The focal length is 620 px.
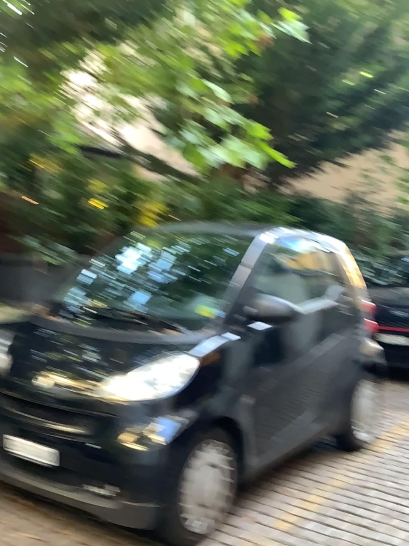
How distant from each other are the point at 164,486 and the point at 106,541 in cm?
38

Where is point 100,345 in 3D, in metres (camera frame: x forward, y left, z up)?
(2.88, 0.48, -0.34)

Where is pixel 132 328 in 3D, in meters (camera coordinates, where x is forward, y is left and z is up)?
(2.98, 0.35, -0.27)

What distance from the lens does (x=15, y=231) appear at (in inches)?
166

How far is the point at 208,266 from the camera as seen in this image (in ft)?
15.1

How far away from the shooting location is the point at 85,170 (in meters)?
4.66

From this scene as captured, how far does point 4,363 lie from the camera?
297 cm

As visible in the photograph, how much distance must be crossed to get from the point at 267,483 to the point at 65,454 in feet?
4.40

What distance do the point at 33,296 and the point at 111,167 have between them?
1.45 m

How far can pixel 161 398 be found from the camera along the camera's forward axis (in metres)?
2.69

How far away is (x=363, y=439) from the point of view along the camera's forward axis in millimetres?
4335

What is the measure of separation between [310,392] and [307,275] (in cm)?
78

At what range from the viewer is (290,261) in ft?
13.8

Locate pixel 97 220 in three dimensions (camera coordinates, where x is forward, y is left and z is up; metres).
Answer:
(4.89, 0.84, 0.41)

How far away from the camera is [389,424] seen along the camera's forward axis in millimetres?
4657

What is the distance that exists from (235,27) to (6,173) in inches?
78.8

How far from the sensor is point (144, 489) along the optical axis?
259 centimetres

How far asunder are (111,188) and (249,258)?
1834 mm
